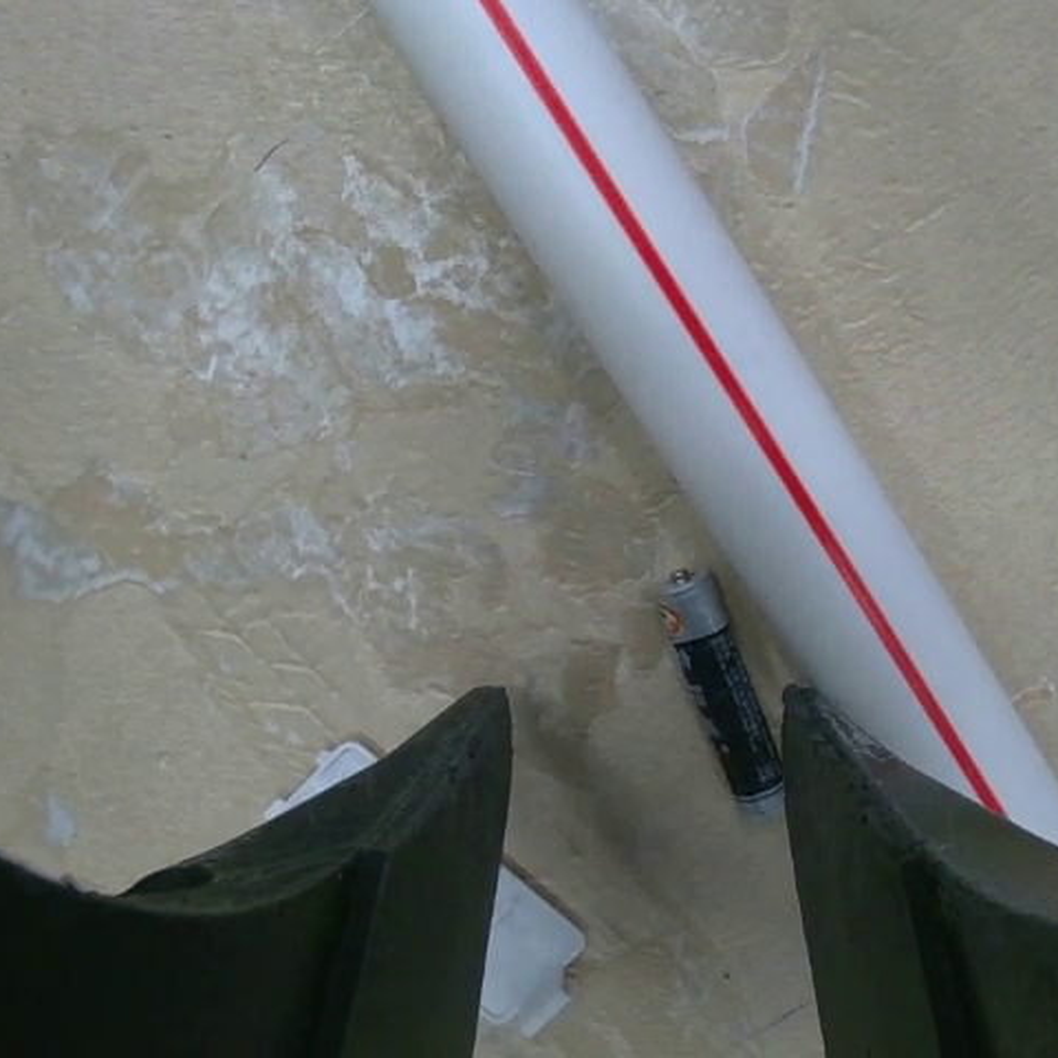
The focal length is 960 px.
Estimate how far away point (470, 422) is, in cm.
15.4
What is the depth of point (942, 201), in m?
0.152
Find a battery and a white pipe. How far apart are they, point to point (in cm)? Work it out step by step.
Battery: pixel (691, 605), depth ≈ 15.2 cm
White pipe: pixel (541, 104), depth ≈ 12.0 cm
Difference across the image ≈ 6.8 cm
Depth difference = 15.2 − 12.0 = 3.2 cm
Total distance = √(difference across the image² + depth difference²) = √(6.8² + 3.2²) = 7.5 cm
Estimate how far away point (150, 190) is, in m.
0.145
